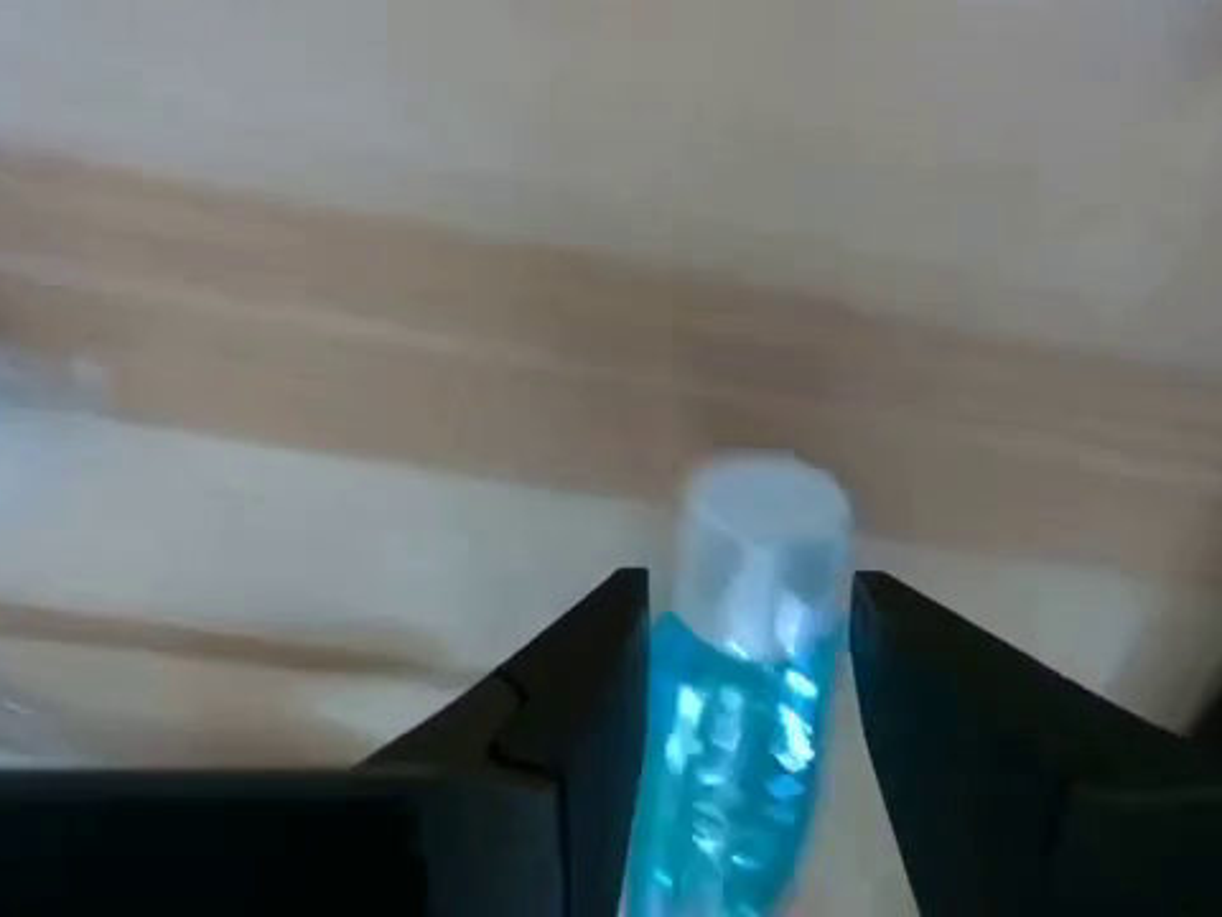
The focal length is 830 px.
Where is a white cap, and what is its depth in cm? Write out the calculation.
Position in the image: (765, 538)
Edge pixels: (759, 658), (767, 455)
Apparent size = √((767 - 759)² + (658 - 455)²) = 203 px
Physical size ≈ 3.0 cm
Depth = focal length × physical size / apparent size = 830 × 3.0 / 203 = 12.3 cm
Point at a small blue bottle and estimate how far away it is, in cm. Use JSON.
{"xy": [749, 638], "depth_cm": 12.0}
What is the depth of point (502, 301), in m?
0.109
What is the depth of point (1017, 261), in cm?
11.0
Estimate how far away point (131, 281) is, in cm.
10.5
